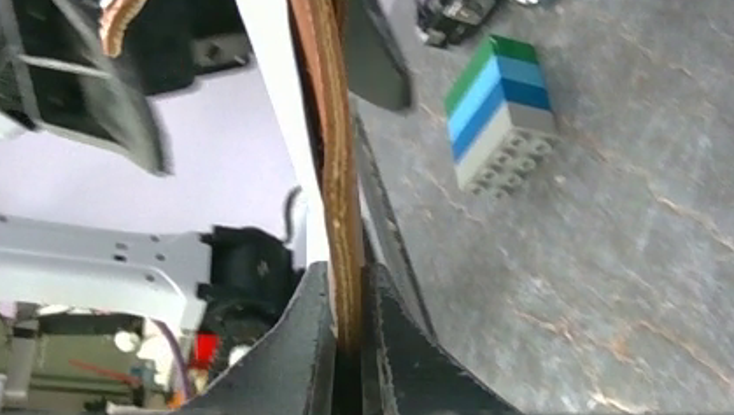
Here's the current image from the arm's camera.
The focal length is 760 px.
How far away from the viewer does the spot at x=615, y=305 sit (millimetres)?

365 millimetres

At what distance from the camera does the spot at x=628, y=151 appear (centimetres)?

37.4 centimetres

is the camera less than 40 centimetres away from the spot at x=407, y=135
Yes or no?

no

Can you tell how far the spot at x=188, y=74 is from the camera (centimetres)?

28.3 centimetres

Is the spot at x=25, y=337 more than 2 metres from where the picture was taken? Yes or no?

no

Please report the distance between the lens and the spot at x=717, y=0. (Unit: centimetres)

33.2 centimetres

